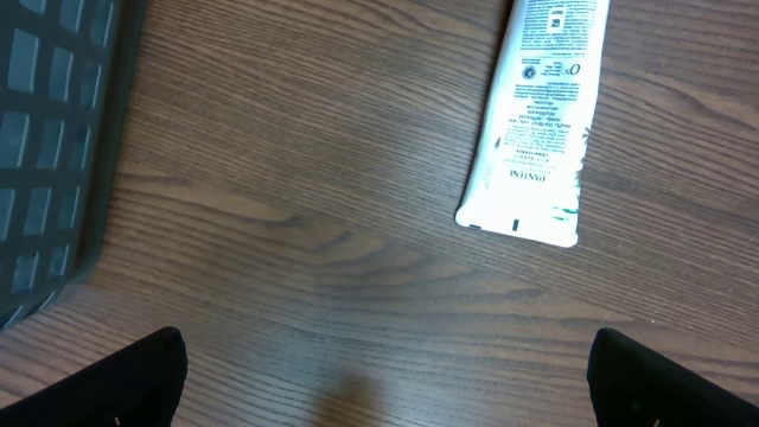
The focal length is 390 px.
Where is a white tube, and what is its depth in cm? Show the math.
Position in the image: (520, 203)
Opposite edges: (487, 109), (591, 124)
Size in the image = √((591 - 487)² + (124 - 109)²) = 105 px
Actual size ≈ 6.2 cm
Depth = focal length · actual size / size in the image = 390 · 6.2 / 105 = 23.0 cm
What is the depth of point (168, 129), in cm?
27.0
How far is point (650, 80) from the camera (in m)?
0.26
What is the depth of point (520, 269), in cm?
27.0
